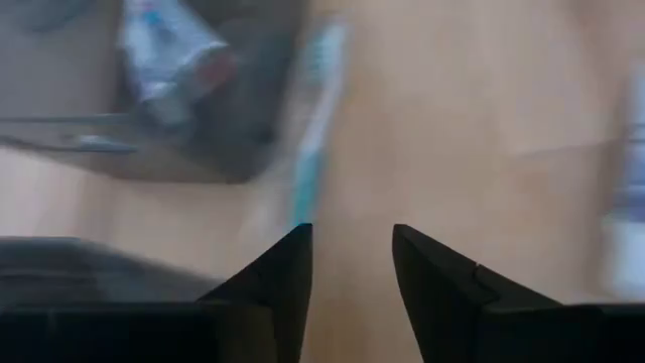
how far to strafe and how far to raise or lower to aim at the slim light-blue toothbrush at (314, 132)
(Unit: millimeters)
Left 16 millimetres and up 24 millimetres
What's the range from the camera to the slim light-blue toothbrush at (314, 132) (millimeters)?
Roughly 165 millimetres
